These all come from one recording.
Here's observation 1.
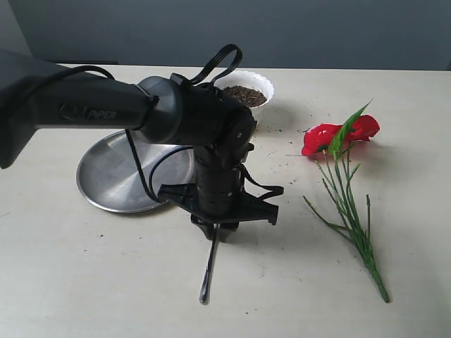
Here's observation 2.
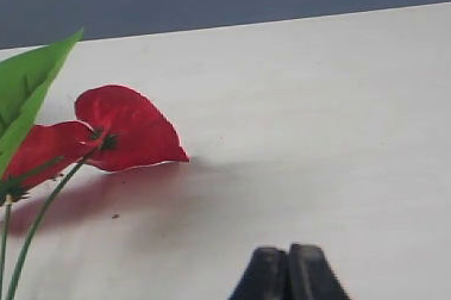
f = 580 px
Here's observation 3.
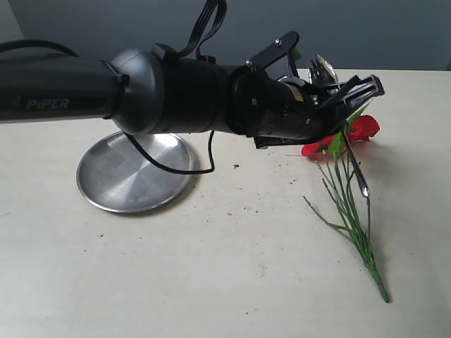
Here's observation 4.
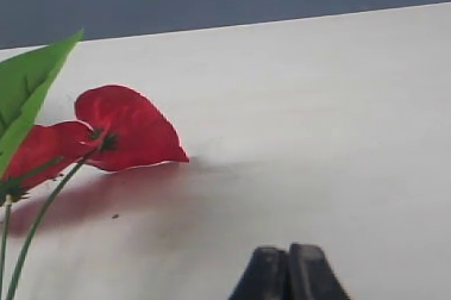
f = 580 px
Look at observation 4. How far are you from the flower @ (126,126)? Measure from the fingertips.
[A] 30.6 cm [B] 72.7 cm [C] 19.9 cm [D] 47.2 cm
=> [A]
